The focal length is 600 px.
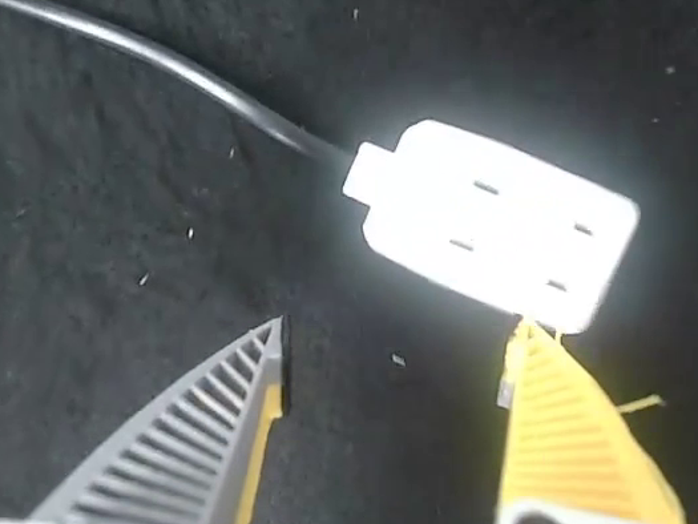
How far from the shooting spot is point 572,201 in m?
0.134

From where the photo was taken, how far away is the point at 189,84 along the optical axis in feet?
0.451

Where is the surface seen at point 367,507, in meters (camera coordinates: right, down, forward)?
(0.005, 0.063, 0.157)

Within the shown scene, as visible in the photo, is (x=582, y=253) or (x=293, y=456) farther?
(x=293, y=456)

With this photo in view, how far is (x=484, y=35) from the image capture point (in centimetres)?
13.5

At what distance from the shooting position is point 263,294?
0.147m

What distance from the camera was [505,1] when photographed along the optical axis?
13.4cm

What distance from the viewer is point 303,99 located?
13.8cm

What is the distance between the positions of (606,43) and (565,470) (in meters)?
0.096

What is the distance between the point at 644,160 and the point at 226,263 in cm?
10.1

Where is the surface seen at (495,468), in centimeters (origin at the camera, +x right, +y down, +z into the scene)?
(3.7, 5.2, 15.5)

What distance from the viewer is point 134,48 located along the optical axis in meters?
0.135

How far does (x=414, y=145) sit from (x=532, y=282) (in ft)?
0.134

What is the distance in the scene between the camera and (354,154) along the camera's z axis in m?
0.140

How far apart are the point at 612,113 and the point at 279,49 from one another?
77mm

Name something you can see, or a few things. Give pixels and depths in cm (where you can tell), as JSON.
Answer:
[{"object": "thin black cord", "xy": [140, 51]}, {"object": "white rectangular outlet socket block", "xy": [491, 228], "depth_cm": 13.7}]
